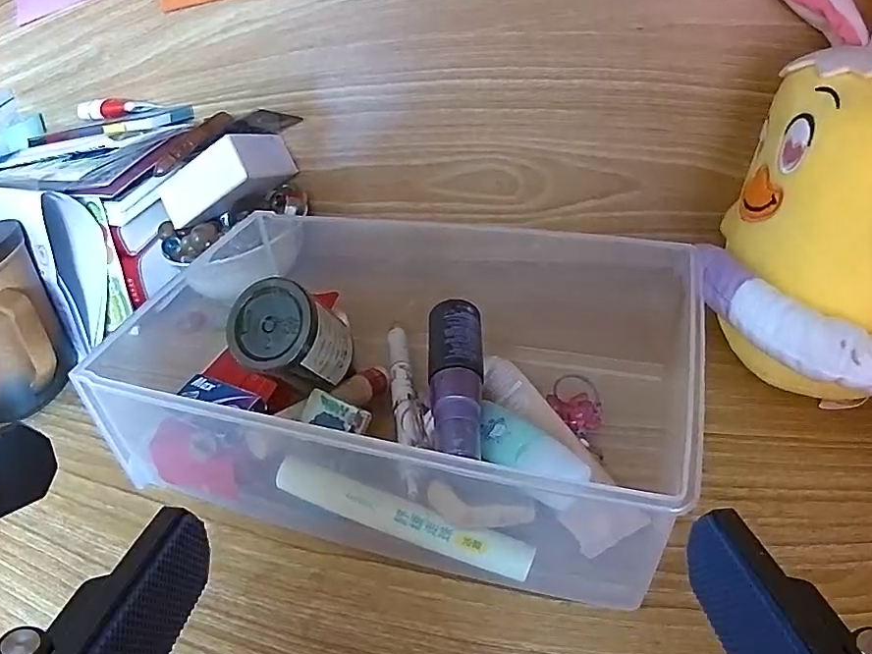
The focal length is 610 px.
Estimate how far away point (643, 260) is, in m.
0.284
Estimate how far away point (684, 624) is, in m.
0.199
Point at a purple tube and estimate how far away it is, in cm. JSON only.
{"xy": [453, 322], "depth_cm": 28.7}
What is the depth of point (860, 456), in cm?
24.5
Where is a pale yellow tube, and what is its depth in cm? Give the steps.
Position in the image: (327, 490)
Edges: (277, 472), (531, 566)
Span in the image = sqrt((531 - 277)**2 + (566 - 472)**2) = 271 px
Real span ~ 10.1 cm
Depth = focal length * real span / span in the image = 610 * 10.1 / 271 = 22.7 cm
